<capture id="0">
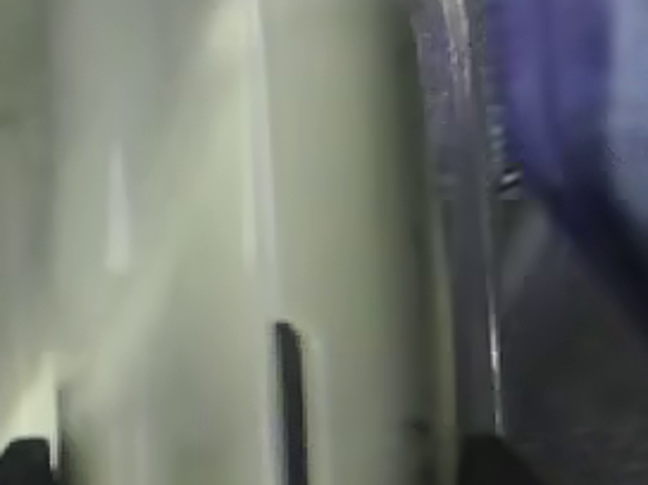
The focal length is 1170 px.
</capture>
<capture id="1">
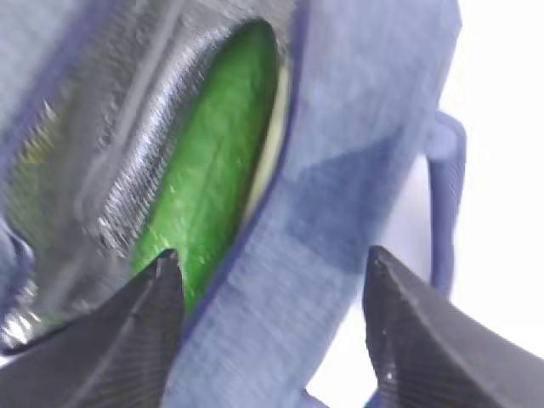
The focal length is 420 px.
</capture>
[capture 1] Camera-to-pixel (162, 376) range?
Roughly 10.2cm.

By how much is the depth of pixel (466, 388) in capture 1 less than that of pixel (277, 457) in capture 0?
3.4cm.

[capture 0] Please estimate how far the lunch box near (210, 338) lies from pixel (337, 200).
Roughly 1.6cm.

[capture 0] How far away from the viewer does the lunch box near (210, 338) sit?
Roughly 9.8cm.

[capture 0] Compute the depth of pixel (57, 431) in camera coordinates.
Roughly 10.8cm.

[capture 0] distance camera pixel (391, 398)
Roughly 10.1cm.

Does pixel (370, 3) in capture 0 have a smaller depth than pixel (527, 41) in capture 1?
Yes.

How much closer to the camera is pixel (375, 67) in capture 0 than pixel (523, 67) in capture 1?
12.3cm.

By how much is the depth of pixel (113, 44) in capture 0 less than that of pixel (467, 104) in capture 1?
14.0cm.

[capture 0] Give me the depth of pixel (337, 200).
Roughly 10.0cm.

